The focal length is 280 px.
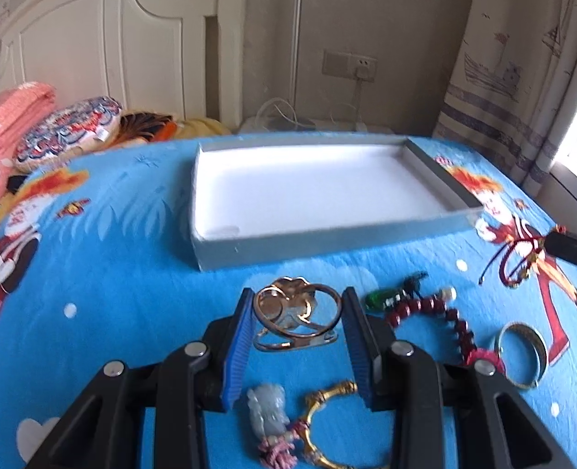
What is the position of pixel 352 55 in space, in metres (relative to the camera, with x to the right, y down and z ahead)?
(0.201, -0.572, 0.754)

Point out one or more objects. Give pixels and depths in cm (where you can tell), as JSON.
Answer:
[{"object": "white headboard", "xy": [118, 41], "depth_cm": 66.2}, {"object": "gold bamboo bracelet", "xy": [337, 433]}, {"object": "green pendant", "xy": [380, 297], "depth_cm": 19.4}, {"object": "rose-gold bangle", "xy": [295, 314]}, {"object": "red bead bracelet", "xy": [442, 319]}, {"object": "cord bracelet", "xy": [517, 261]}]

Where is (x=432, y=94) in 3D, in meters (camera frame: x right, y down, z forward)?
(0.506, -0.493, 0.812)

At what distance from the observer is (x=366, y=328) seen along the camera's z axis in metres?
0.084

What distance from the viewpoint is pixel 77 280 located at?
0.611 ft

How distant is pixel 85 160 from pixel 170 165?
15.3 centimetres

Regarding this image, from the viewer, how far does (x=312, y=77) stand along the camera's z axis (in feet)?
2.657

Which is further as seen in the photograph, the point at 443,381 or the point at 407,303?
the point at 407,303

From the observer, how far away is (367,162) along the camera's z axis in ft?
1.144

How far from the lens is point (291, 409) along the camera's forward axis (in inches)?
5.40

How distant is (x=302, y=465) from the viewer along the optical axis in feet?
0.368

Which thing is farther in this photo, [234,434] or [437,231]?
[437,231]

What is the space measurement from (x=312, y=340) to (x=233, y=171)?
232mm

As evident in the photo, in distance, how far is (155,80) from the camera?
0.773m

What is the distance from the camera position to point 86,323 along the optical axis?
161 mm

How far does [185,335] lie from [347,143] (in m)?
0.299

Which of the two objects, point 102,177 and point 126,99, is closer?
point 102,177

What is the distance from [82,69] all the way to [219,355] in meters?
1.185
